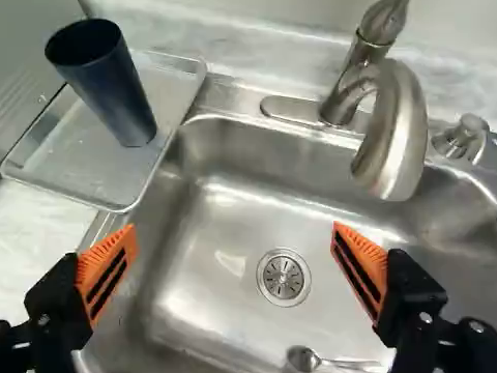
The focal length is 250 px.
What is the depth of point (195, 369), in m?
0.43
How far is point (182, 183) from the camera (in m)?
0.53
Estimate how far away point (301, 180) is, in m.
0.53
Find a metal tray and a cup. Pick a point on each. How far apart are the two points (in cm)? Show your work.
Metal tray: at (69, 156), depth ≈ 41.1 cm
Cup: at (88, 51), depth ≈ 32.4 cm
Gap across the image ≈ 15.6 cm
Depth gap = 41.1 − 32.4 = 8.7 cm
Distance = √(gap across the image² + depth gap²) = √(15.6² + 8.7²) = 17.9 cm
